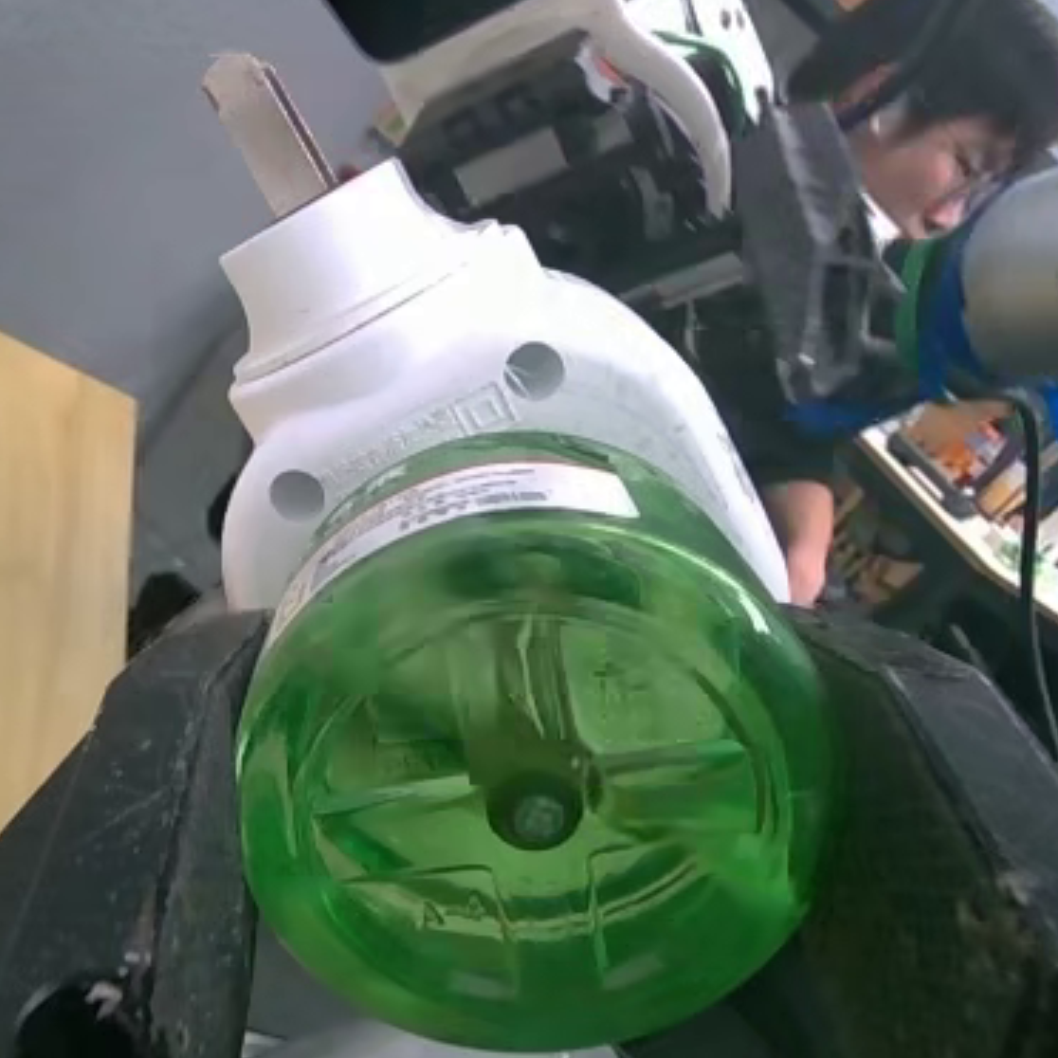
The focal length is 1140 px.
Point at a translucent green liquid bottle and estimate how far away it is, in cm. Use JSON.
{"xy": [533, 726], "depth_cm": 8.2}
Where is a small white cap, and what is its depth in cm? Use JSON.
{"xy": [356, 251], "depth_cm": 12.0}
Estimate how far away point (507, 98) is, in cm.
18.9
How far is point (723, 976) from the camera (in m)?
0.082
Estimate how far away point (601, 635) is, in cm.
8.0
